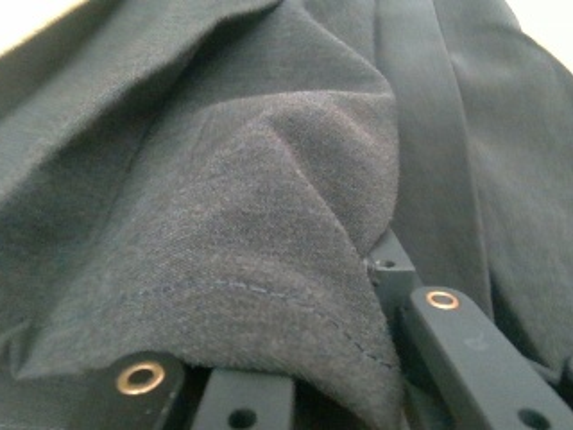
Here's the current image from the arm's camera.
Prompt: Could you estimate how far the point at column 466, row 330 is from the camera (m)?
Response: 0.064 meters

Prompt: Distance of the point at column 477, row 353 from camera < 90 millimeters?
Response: yes

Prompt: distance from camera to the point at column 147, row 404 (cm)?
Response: 5.2 centimeters

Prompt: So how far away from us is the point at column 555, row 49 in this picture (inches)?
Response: 8.8 inches

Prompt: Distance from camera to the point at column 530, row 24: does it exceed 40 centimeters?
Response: no

